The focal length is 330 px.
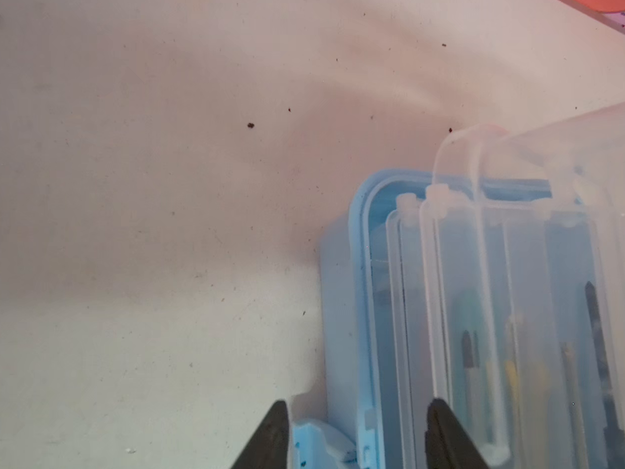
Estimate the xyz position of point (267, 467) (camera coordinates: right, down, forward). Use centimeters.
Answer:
(-0.9, 4.6, 7.3)

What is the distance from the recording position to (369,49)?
0.236 m

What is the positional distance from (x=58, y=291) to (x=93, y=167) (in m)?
0.057

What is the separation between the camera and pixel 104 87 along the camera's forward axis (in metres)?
0.185

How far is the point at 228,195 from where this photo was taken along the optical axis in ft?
0.637

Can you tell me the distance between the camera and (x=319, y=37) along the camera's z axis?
22.6 cm

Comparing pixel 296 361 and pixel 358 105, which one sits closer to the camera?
pixel 296 361

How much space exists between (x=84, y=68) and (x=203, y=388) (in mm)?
162

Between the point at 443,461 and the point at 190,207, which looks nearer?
the point at 443,461

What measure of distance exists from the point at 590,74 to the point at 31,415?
496mm

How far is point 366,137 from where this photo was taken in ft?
0.737

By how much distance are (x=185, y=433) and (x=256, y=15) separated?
22.5 cm

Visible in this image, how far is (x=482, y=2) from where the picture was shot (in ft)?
0.920

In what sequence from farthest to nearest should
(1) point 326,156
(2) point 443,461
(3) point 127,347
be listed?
1. (1) point 326,156
2. (3) point 127,347
3. (2) point 443,461

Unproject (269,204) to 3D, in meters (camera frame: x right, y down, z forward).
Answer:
(-0.023, -0.017, 0.200)

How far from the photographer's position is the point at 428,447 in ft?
0.290

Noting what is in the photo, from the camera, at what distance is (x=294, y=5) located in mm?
224

